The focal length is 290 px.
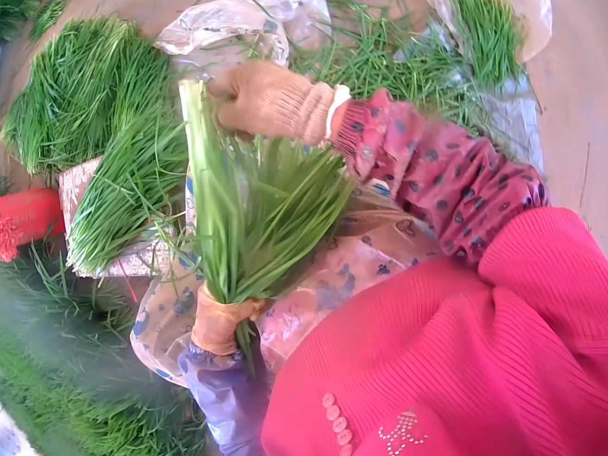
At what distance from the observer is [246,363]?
35.0 cm

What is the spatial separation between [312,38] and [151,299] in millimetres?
829

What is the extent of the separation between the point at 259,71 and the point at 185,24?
2.574ft

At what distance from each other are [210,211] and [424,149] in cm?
20.7

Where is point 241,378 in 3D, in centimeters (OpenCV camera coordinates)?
(-8.0, 19.6, 32.7)

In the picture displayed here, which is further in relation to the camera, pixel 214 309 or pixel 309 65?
pixel 309 65

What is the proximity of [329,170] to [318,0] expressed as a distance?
0.66 metres

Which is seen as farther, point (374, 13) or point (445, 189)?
point (374, 13)

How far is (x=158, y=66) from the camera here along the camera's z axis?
2.454ft

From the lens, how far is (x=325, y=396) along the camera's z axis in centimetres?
19.8

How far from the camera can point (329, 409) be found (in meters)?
0.19

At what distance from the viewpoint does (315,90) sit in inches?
8.82

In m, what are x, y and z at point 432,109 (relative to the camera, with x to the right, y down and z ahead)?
(0.360, -0.328, 0.691)

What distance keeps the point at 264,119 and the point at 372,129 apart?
0.309 ft

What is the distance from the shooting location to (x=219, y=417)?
29.7 cm

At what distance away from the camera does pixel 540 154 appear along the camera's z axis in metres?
0.70

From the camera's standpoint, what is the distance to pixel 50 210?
79.9 cm

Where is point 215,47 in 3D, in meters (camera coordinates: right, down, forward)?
(-0.292, -0.594, 0.770)

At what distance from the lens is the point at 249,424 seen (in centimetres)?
29.9

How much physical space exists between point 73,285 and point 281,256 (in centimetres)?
90.1

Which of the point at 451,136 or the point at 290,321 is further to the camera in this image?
the point at 290,321

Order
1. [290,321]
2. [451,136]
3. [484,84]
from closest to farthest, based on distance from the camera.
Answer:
[451,136] → [290,321] → [484,84]

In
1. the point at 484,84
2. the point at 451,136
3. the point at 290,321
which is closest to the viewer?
the point at 451,136
